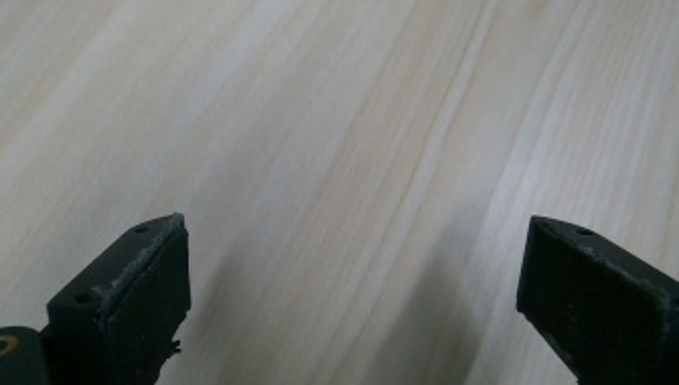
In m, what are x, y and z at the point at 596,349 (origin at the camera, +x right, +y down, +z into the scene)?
(0.043, 0.026, 0.074)

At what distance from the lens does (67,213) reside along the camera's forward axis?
116mm

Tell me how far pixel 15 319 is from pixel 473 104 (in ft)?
0.464

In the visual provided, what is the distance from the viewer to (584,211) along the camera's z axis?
0.431 ft

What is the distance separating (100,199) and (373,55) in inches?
3.61

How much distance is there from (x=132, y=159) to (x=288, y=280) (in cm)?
5.6

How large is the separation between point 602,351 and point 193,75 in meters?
0.122

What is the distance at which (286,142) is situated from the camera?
129 millimetres

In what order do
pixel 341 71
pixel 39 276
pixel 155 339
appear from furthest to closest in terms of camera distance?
pixel 341 71 > pixel 39 276 > pixel 155 339

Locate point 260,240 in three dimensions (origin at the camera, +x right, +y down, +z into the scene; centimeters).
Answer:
(-2.2, 1.3, 11.9)

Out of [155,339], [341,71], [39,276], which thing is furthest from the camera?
[341,71]

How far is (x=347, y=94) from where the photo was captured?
0.445ft

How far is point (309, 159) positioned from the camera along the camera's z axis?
0.128 meters

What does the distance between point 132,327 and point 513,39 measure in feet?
0.458

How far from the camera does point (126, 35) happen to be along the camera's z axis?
0.440 feet

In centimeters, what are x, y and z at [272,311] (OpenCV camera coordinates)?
(-1.8, 3.1, 11.4)

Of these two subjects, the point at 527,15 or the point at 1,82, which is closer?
the point at 1,82

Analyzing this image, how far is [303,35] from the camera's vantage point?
14.0cm

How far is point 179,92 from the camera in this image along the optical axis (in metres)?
0.130

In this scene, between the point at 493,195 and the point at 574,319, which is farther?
the point at 493,195

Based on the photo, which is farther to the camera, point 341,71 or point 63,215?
point 341,71

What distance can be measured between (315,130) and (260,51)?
0.031m

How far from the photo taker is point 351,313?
0.116 meters
